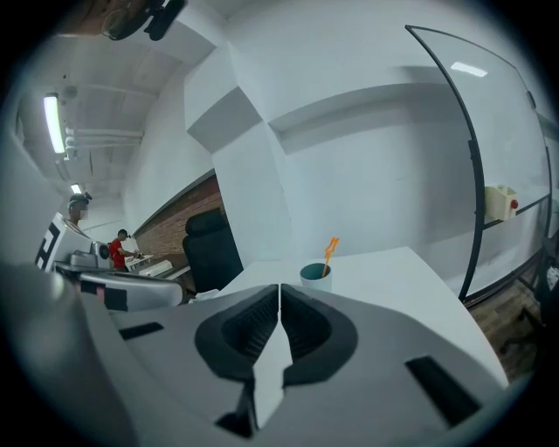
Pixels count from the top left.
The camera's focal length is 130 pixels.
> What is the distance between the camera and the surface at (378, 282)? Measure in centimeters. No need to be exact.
Depth: 33 centimeters.
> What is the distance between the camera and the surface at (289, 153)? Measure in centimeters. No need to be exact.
Depth: 71 centimeters.
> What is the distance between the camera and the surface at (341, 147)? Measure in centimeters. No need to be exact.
Depth: 60 centimeters.
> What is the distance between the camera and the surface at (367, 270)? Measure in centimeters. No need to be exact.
Depth: 40 centimeters.
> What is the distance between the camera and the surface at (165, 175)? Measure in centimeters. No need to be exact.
Depth: 108 centimeters.
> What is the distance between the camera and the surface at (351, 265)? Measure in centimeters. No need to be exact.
Depth: 46 centimeters.
